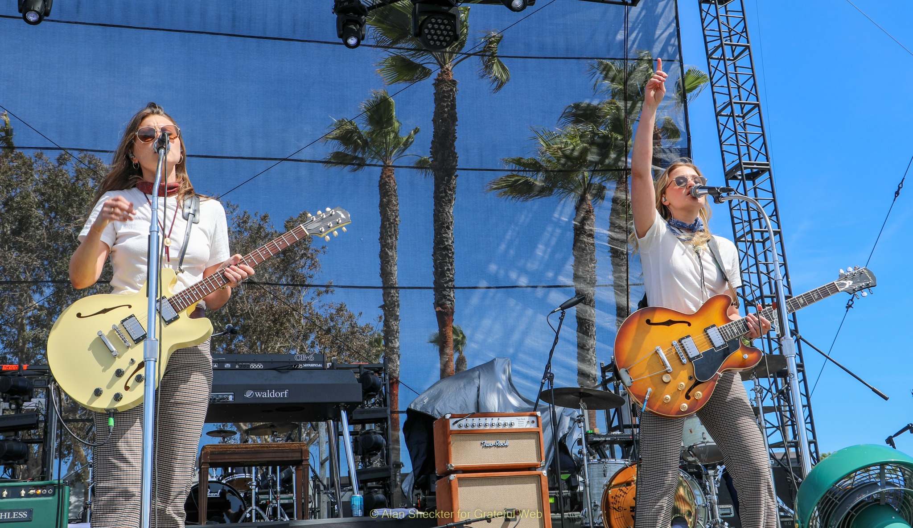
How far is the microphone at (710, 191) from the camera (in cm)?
299.2
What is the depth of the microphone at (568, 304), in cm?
414.1
